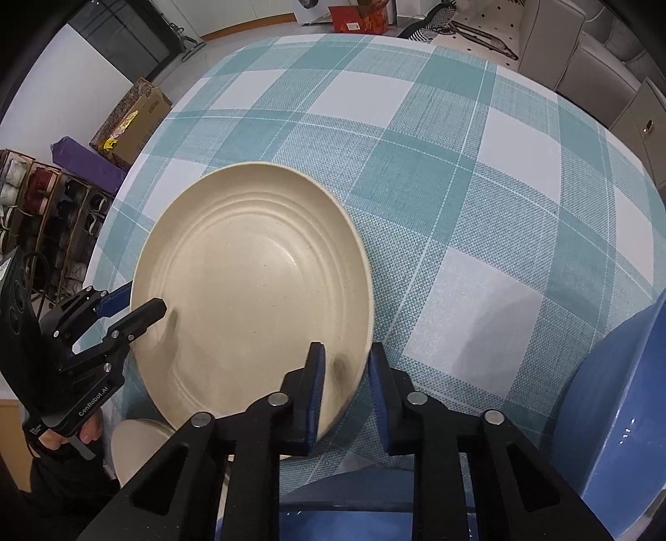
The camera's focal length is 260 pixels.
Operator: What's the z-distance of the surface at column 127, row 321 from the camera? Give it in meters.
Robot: Close to 0.134m.
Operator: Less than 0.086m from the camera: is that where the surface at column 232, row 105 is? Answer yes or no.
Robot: No.
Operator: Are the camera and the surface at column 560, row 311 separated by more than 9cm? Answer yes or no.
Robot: Yes.
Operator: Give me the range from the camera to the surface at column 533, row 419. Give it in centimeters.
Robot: Roughly 12.0cm.
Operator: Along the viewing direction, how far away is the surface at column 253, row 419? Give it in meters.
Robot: Looks like 0.065m.
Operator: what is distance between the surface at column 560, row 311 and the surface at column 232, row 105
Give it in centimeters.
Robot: Close to 36.4cm.
